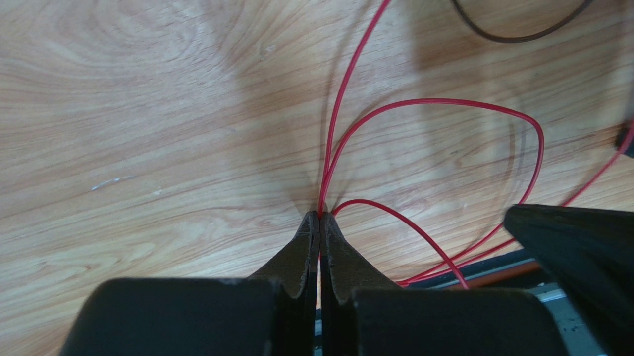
### in the picture how much farther away the spot at [195, 229] is than the spot at [368, 66]
(Unit: centimeters) Just the number.
3.1

### Work out how far the spot at [78, 287] is from the camera's viewpoint. (Unit: centimeters) Just the number.
15.7

### Give me the range from the camera to the spot at [505, 71]. (Unit: centimeters) Just the number.
12.3

### Compared with the spot at [67, 291], is the spot at [306, 223] closer to the camera? Reply YES or NO.
YES

### Tell me the distance from the viewpoint to the spot at [569, 281]. (Unit: centimeters) Just the number.
11.2

